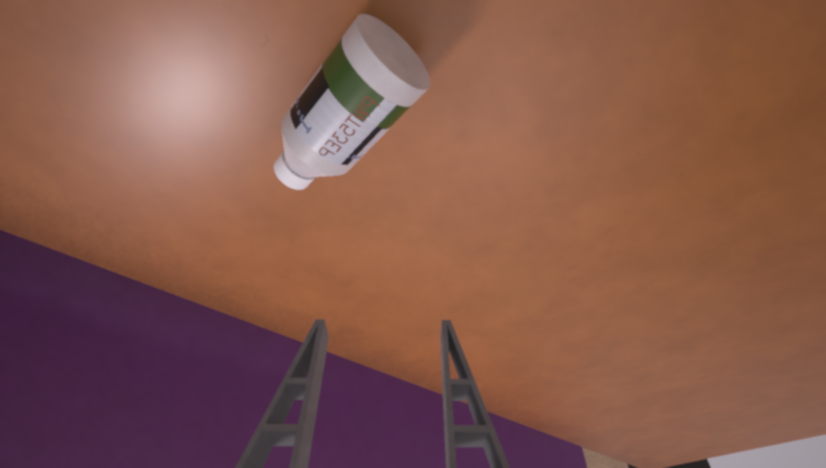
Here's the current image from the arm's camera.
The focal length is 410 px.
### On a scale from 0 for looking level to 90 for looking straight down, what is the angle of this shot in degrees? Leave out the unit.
43

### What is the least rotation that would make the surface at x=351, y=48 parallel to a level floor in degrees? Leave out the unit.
58

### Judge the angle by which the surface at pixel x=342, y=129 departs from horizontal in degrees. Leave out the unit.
3

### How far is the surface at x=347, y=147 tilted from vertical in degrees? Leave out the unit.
71

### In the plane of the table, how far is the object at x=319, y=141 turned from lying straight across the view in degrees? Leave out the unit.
48

